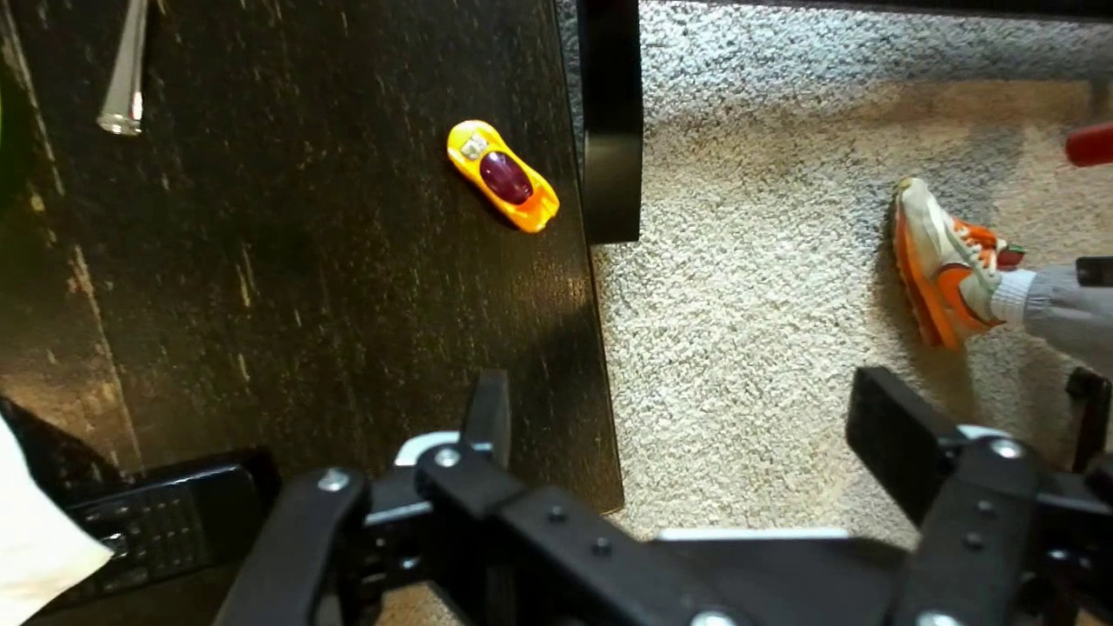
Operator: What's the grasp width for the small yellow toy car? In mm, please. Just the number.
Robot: 28
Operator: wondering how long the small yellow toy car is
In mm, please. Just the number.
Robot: 75
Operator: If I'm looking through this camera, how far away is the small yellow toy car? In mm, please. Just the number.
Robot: 371
